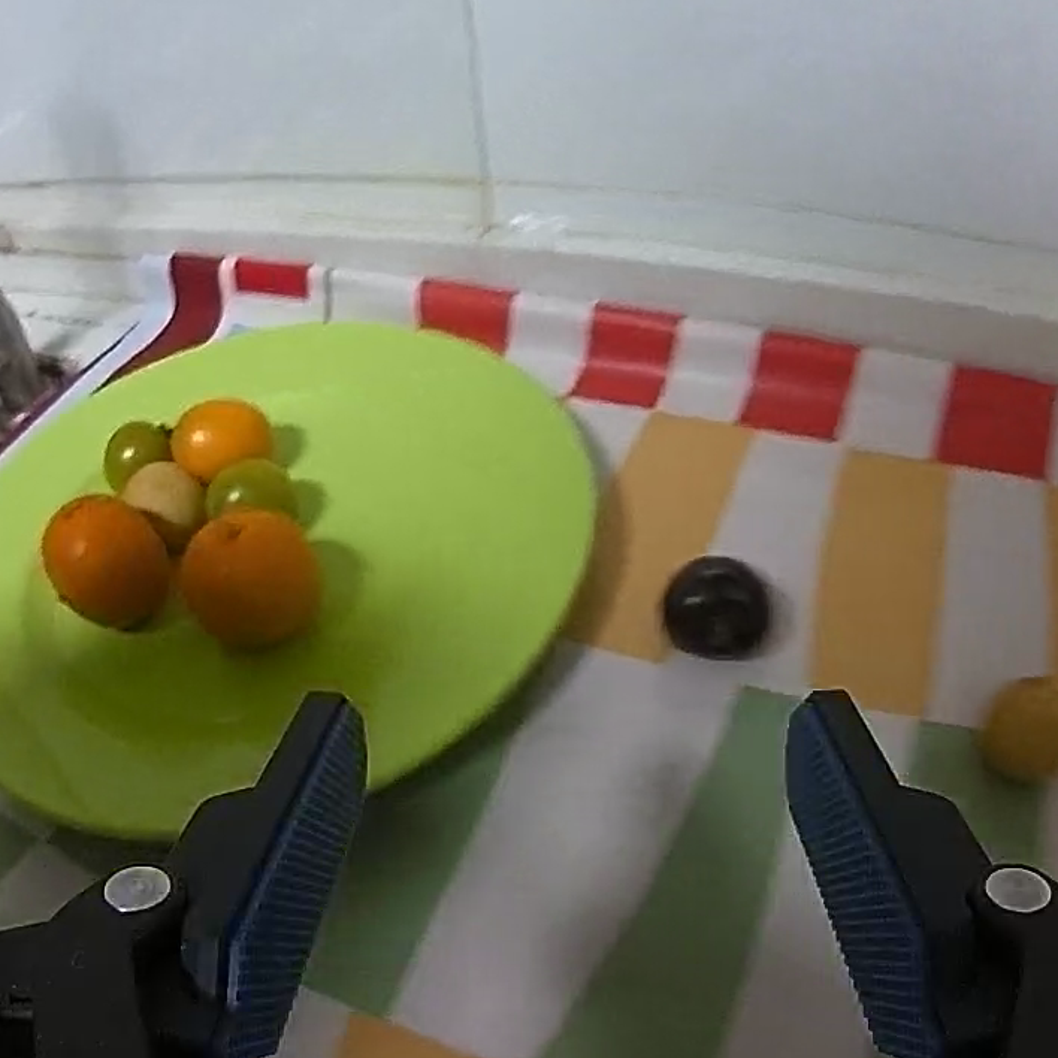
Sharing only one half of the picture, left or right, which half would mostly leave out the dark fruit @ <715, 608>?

Left.

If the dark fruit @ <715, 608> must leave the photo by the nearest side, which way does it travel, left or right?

Right.

